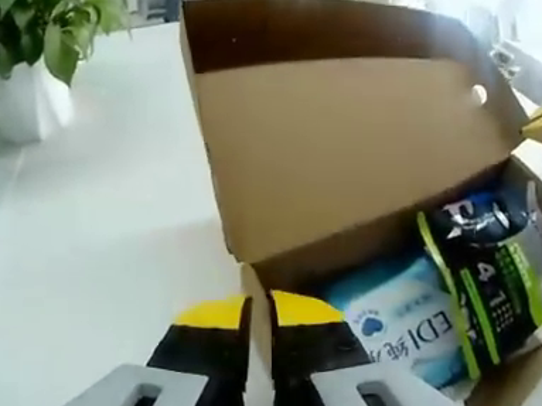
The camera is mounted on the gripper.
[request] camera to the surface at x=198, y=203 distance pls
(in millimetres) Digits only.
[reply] 292
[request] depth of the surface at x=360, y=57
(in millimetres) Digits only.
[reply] 221
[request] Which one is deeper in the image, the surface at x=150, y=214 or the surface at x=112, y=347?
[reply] surface at x=150, y=214
